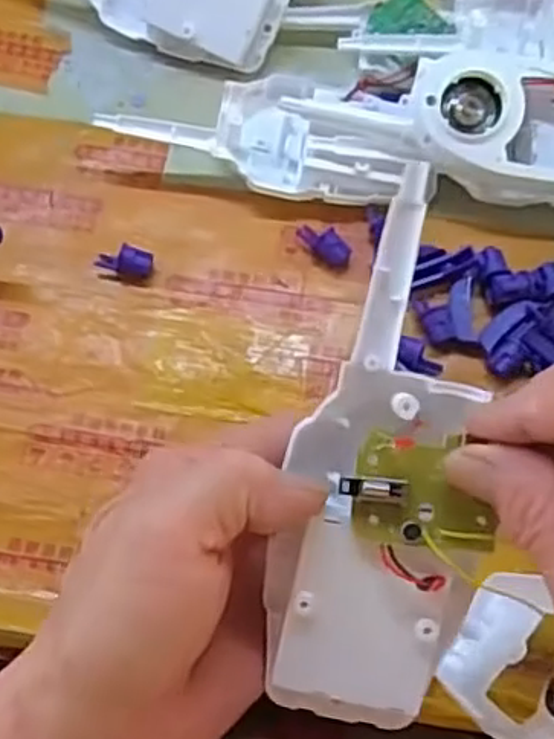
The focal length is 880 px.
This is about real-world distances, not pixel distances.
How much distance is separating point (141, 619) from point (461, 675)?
17.6cm

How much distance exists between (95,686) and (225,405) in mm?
189

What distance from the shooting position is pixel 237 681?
0.26 metres

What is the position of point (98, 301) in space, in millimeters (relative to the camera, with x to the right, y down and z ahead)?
(-86, -33, 422)

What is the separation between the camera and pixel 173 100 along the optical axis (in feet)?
1.53

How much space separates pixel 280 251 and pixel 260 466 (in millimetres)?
209

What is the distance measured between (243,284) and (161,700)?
0.746 feet

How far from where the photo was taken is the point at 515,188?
43.1 cm

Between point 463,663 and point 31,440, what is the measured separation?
21.0 cm

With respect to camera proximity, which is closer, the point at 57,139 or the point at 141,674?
the point at 141,674

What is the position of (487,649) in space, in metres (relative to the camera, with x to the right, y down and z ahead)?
(0.084, 0.112, 0.350)

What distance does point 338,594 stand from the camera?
258 mm

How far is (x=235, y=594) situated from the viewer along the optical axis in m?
0.26

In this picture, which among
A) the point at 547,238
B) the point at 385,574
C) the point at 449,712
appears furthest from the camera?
the point at 547,238

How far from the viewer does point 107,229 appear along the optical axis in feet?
1.44

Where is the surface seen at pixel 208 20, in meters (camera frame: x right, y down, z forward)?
(-0.035, -0.178, 0.459)

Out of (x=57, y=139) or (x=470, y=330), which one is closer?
(x=470, y=330)

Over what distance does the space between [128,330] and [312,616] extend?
19.8 centimetres

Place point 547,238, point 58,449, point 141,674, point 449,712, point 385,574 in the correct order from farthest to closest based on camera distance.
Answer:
point 547,238 → point 58,449 → point 449,712 → point 385,574 → point 141,674

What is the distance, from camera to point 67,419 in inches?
15.67

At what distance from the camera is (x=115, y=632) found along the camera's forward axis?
223mm

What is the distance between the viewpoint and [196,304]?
1.382ft
